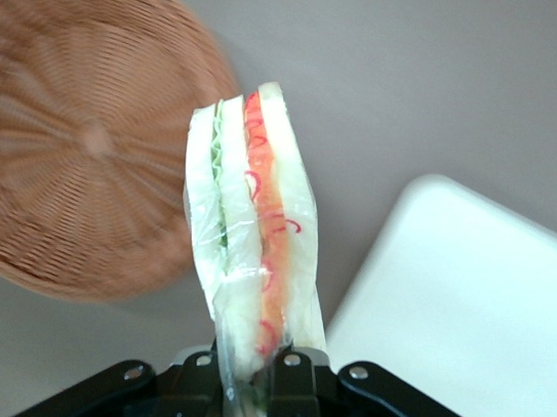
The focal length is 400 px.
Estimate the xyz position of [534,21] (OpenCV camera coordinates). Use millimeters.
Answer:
(236, -172, 353)

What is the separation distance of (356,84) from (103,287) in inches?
11.90

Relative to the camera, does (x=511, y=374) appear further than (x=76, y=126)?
Yes

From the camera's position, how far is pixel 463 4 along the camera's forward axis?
1.161 ft

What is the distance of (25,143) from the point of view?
1.269ft

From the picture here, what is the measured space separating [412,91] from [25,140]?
374 mm

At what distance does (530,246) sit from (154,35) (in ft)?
1.364

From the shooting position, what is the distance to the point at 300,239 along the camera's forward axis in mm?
140

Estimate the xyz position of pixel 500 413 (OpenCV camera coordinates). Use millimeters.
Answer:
(240, 223, 426)

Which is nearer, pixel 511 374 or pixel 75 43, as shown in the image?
pixel 75 43

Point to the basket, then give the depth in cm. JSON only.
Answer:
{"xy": [73, 146], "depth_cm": 38.6}

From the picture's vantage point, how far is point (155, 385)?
112mm

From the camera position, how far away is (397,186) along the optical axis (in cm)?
38.9

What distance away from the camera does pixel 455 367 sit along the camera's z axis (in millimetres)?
420

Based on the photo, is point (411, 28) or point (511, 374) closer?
point (411, 28)

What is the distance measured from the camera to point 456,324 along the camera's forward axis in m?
0.411

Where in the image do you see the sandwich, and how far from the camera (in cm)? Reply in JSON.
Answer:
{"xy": [251, 232], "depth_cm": 13.9}

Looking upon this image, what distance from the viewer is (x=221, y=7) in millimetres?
366

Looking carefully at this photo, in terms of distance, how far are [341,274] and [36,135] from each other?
328mm
